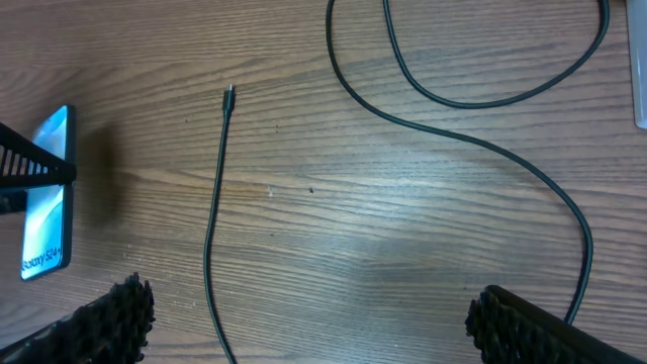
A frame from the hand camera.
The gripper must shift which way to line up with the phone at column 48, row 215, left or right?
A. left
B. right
A

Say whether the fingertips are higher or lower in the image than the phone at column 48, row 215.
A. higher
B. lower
B

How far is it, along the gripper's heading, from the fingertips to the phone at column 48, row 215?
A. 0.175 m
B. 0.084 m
A

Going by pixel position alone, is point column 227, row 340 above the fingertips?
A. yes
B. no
B

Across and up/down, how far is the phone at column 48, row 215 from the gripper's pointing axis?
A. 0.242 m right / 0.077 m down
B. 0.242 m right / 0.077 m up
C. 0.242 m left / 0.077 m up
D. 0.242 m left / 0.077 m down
D

